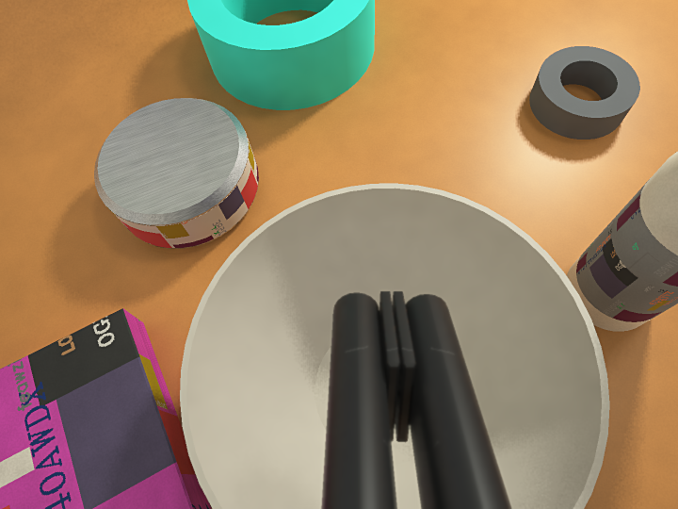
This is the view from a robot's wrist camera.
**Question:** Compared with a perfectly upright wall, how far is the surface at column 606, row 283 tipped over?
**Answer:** About 0°.

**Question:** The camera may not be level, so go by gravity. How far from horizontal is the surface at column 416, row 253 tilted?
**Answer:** About 54°.

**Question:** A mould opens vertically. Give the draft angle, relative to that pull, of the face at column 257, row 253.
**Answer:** About 19°.

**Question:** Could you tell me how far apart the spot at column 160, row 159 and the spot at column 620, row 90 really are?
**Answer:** About 26.2cm.

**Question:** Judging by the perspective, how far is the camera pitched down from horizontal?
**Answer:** About 64°.

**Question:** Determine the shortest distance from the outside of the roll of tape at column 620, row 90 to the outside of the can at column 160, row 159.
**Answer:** About 17.3cm.

